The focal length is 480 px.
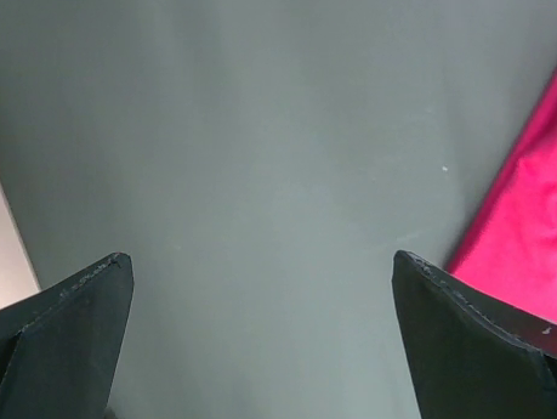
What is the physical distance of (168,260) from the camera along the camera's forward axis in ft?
1.01

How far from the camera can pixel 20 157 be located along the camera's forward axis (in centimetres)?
26.7

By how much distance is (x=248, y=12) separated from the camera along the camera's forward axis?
0.28 m

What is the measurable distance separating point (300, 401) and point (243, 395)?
47mm

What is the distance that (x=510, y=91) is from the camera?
1.136 feet

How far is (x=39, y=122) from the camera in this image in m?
0.27

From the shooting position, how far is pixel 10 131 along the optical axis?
10.31 inches

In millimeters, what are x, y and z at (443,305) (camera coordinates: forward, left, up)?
(107, -37, -21)

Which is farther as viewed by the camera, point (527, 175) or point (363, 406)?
point (363, 406)

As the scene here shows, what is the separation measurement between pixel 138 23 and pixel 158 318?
0.615 feet

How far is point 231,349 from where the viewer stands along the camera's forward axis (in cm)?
34.0

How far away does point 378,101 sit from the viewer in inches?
12.60

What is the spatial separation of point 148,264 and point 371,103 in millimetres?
182

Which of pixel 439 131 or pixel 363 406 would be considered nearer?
pixel 439 131

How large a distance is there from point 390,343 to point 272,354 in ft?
0.32

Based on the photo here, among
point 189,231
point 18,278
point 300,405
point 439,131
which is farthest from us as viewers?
point 300,405

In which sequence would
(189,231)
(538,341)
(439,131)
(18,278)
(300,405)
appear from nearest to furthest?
(538,341)
(18,278)
(189,231)
(439,131)
(300,405)

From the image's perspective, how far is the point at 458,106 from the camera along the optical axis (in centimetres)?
33.8

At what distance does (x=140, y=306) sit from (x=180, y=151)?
0.11 meters

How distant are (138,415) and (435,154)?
281 millimetres

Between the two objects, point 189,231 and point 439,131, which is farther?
point 439,131

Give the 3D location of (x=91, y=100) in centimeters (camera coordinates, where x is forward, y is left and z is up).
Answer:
(27.0, 10.9, 6.4)

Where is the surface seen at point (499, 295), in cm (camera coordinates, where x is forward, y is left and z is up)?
(36.7, -16.8, -6.6)
